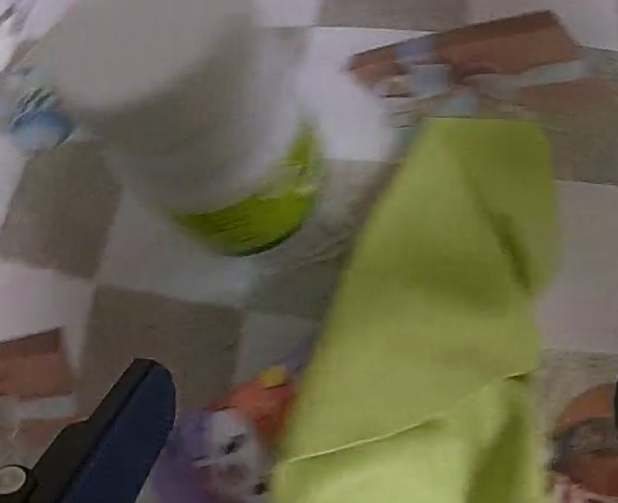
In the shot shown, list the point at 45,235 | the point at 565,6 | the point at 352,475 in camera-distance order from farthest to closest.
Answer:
1. the point at 45,235
2. the point at 565,6
3. the point at 352,475

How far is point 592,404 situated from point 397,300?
7.4cm

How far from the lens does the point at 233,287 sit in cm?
19.6

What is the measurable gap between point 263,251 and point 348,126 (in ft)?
0.20

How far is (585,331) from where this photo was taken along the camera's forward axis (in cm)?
16.3

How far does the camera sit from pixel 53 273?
0.710 feet

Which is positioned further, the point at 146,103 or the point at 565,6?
the point at 565,6

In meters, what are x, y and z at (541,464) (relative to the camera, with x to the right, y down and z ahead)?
(0.060, 0.059, 0.130)

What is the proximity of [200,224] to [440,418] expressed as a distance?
0.09 meters

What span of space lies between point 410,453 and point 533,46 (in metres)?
0.16

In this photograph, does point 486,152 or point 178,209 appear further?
point 486,152

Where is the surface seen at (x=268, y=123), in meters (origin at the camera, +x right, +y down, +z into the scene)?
(-0.010, -0.031, 0.133)

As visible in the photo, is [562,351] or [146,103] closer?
[146,103]

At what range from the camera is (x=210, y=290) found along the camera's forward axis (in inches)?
7.80

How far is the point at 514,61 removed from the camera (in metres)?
0.20

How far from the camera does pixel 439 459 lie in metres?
0.14

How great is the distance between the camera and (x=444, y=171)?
0.588ft

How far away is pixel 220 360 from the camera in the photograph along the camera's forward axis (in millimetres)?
190

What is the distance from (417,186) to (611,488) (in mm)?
122

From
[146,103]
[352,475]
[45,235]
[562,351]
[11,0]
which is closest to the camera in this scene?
[146,103]

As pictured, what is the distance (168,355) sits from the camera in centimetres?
19.5

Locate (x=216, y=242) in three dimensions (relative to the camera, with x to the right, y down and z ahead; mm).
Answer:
(-29, -3, 169)
